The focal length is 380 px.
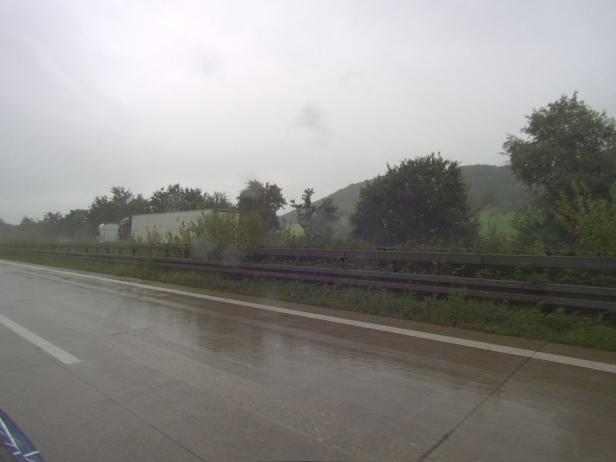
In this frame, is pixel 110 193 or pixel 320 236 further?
pixel 110 193

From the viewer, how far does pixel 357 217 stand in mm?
37770

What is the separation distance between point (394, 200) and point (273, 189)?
18.0 meters

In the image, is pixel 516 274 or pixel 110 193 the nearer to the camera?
pixel 516 274

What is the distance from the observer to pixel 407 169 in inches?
1231

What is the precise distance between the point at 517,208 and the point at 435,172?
876 centimetres

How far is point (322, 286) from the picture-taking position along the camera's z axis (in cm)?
878

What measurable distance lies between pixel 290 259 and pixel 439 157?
2780cm

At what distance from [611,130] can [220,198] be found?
42.9 metres

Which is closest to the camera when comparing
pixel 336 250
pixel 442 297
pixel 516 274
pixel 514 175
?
pixel 516 274

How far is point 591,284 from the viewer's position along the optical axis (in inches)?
222

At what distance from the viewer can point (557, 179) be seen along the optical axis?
2987 centimetres

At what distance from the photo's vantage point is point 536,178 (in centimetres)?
2915

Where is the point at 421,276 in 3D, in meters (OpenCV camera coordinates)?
(2.16, 0.84, 7.34)

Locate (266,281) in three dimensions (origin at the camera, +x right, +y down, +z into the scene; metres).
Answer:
(-1.07, 1.27, 9.91)

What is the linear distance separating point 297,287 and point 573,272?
17.7 feet

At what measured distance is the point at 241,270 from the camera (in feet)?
34.6

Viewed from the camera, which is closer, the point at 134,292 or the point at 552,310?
the point at 552,310

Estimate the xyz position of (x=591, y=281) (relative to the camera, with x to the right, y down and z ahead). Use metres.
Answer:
(4.17, 0.72, 5.68)

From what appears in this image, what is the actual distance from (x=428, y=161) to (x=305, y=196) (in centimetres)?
1369

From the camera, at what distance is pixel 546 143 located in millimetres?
29561

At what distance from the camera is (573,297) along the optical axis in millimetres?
5636

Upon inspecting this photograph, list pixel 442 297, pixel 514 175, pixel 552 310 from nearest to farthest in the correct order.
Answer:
1. pixel 552 310
2. pixel 442 297
3. pixel 514 175
